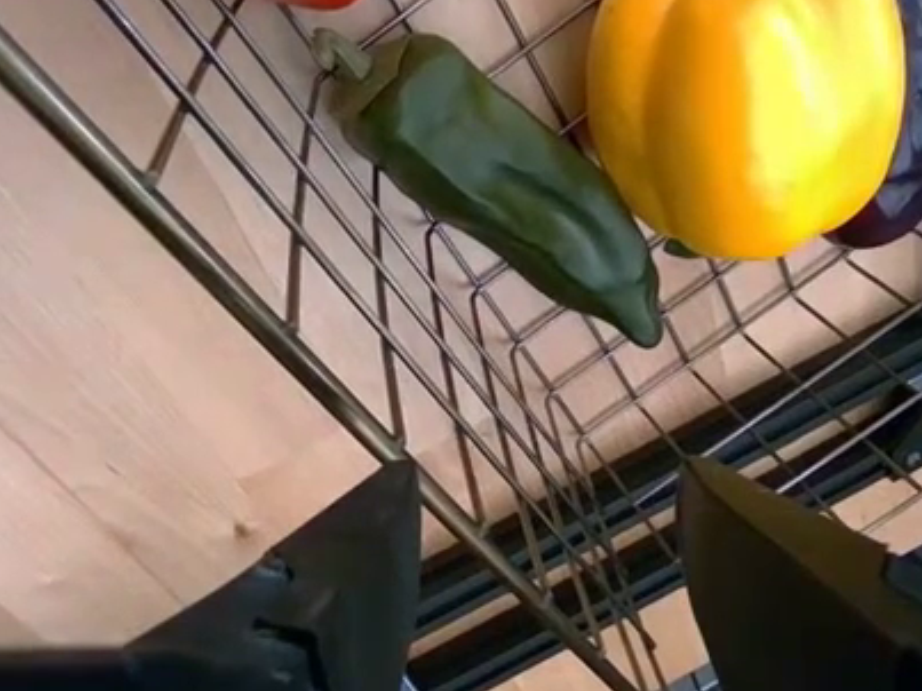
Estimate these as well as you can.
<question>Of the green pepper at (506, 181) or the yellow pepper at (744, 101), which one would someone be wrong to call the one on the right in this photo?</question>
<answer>the green pepper</answer>
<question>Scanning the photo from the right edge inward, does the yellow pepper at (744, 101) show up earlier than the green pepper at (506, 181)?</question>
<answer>yes</answer>
